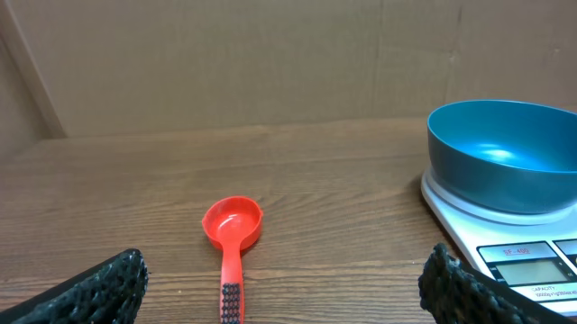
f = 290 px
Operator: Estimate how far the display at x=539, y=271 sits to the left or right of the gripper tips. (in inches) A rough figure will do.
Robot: Right by 9 inches
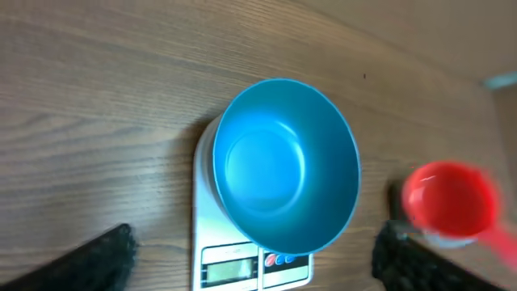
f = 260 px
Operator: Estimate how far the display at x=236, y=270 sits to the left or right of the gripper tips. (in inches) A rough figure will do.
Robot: Left by 1 inch
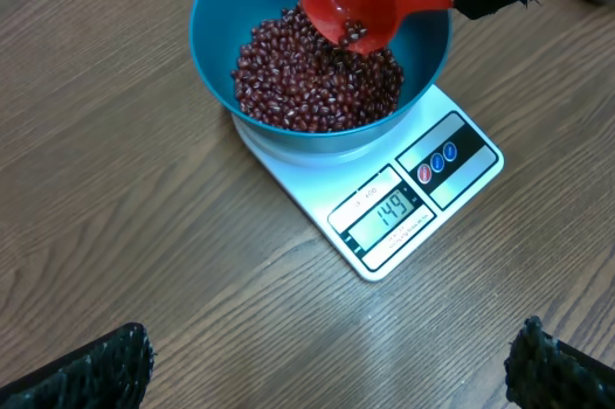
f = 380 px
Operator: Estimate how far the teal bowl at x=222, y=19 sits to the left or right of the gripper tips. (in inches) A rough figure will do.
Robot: Left by 3 inches
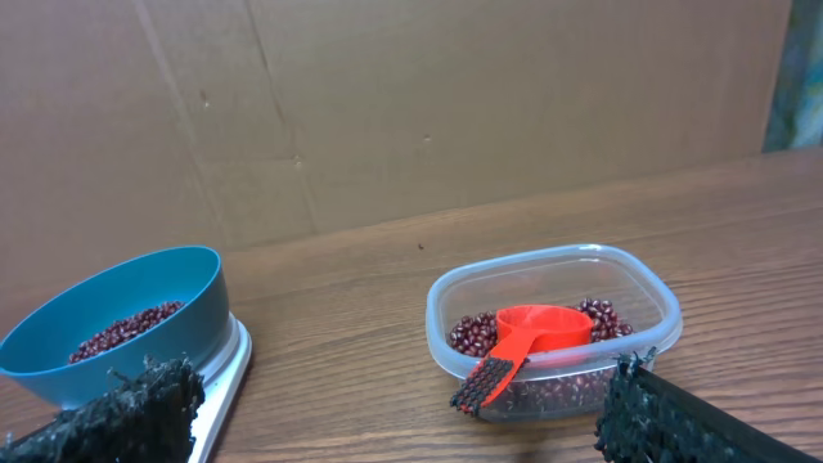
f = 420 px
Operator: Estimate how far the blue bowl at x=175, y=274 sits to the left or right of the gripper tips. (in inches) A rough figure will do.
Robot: Left by 9 inches
